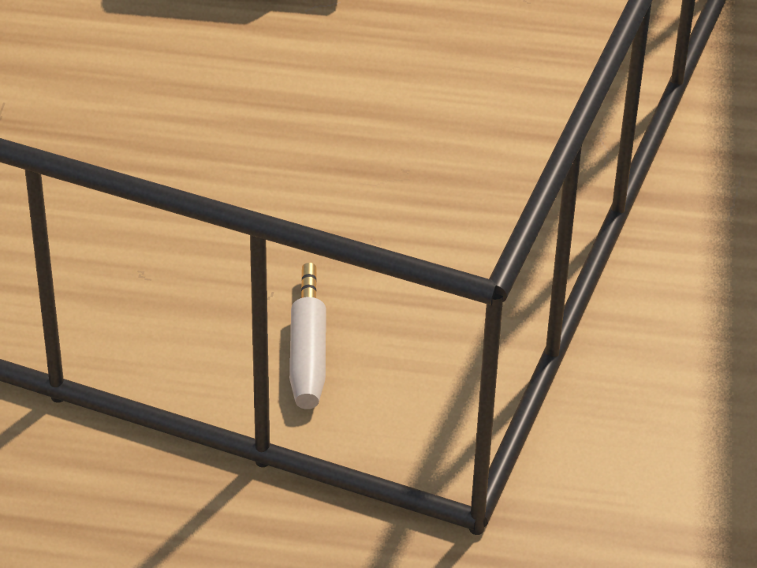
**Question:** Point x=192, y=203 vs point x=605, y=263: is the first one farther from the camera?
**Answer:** no

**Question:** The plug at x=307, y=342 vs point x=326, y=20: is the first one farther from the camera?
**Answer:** no

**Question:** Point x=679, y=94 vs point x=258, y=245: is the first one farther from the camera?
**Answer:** yes

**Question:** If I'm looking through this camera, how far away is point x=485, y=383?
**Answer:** about 19.3in

